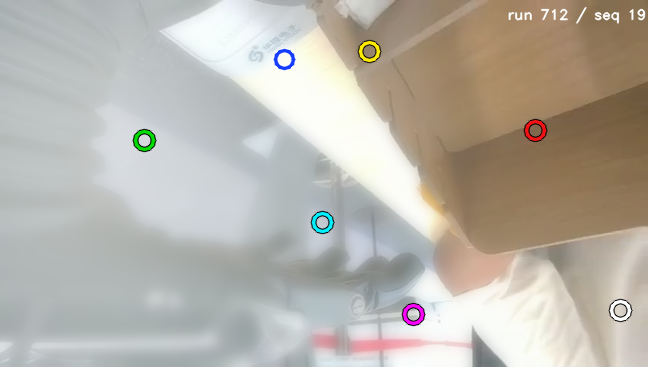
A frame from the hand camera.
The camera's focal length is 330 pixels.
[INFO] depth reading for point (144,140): 1.568 m
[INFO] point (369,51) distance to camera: 0.123 m
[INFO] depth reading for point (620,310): 0.497 m
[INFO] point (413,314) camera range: 4.462 m
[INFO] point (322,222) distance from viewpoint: 2.457 m
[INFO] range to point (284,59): 0.228 m
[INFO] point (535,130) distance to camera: 0.169 m
